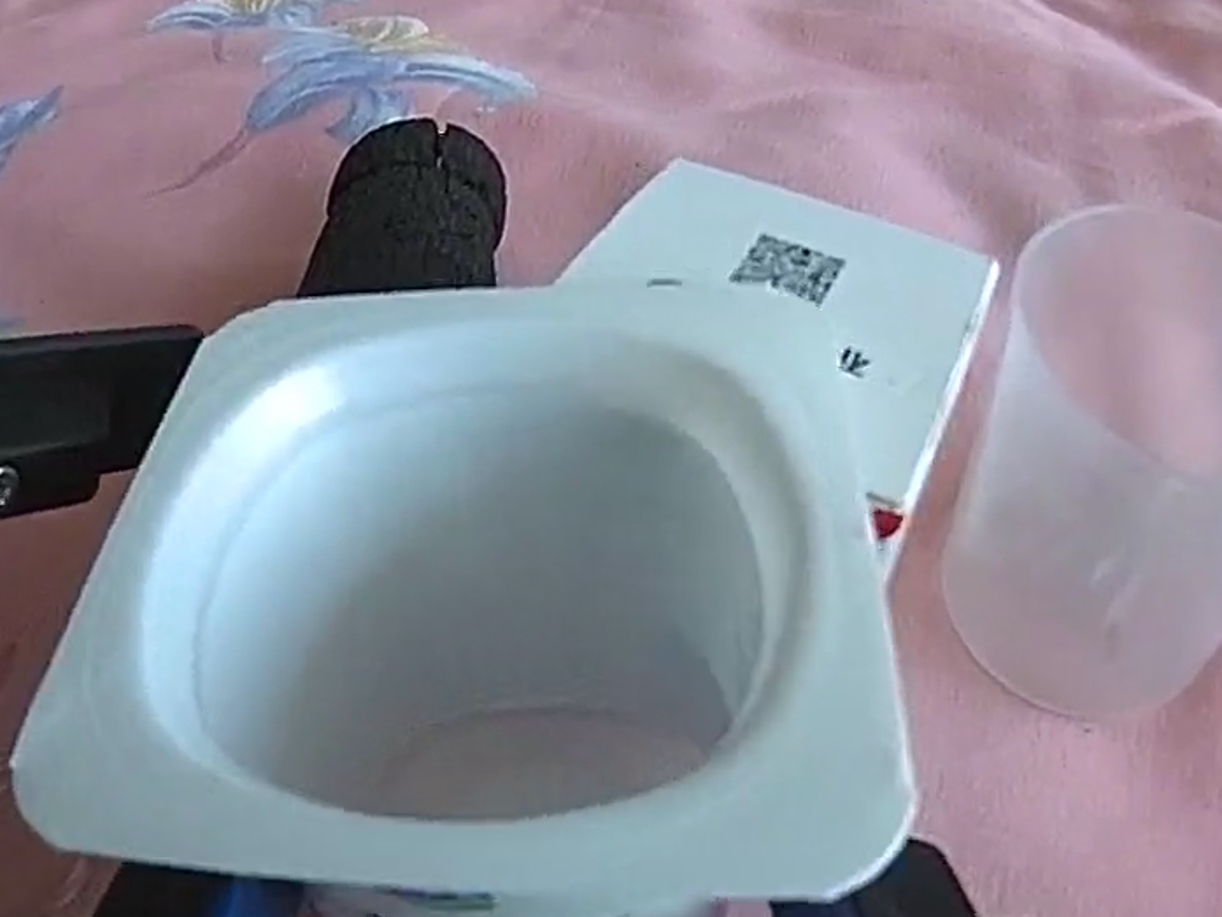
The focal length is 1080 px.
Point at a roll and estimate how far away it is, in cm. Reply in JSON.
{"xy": [412, 214], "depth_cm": 16.5}
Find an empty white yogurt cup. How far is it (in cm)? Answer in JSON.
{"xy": [468, 605], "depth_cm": 10.8}
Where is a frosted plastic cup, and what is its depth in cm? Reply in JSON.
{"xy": [1154, 467], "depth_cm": 10.0}
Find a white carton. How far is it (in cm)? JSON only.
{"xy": [803, 328], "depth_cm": 9.8}
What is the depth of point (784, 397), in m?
0.09
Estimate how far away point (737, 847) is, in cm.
6.4
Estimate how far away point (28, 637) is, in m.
0.15
